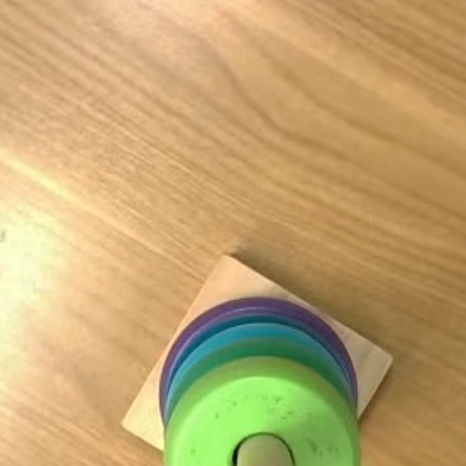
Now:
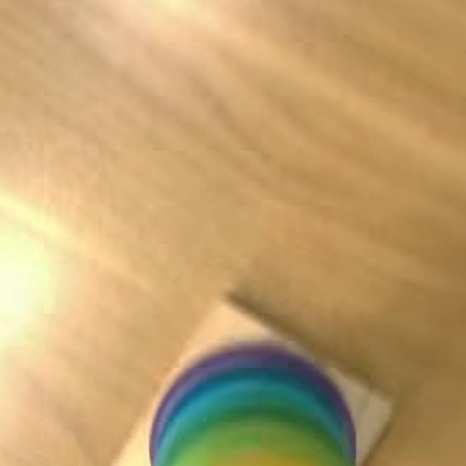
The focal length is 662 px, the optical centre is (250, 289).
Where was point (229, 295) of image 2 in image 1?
[235, 253]
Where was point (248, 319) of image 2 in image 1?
[253, 275]
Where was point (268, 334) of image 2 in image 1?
[272, 288]
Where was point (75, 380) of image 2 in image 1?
[86, 338]
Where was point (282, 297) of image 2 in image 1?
[286, 258]
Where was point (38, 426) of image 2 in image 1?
[51, 382]
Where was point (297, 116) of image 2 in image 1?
[301, 82]
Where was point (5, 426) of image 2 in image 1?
[20, 382]
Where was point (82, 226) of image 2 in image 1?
[93, 189]
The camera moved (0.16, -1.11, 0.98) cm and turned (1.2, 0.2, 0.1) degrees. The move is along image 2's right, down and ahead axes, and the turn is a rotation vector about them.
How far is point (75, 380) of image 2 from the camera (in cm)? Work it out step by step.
Same point in image 1: (86, 338)
Lens distortion: small
Corrected for the turn = (86, 338) rotated by (-1.2, -0.2, -0.1) degrees = (83, 352)
Shift in y = 352 - 380 = -28 px
Pixels from centre = 352 - 289 = 63 px
Depth = (focal length * move down - pixels from centre * move ahead) / shift = (662 * (-1.11) - 63 * 0.98) / (-28) = (-734.82 - 61.74) / (-28) = -796.56 / (-28) = 28.4 cm
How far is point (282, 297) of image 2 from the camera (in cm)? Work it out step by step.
Same point in image 1: (286, 258)
Lens distortion: small
Corrected for the turn = (286, 258) rotated by (-1.2, -0.2, -0.1) degrees = (284, 272)
Shift in y = 272 - 297 = -25 px
Pixels from centre = 272 - 289 = -17 px
Depth = (focal length * move down - pixels from centre * move ahead) / shift = (662 * (-1.11) - (-17) * 0.98) / (-25) = (-734.82 - (-16.66)) / (-25) = -718.16 / (-25) = 28.7 cm
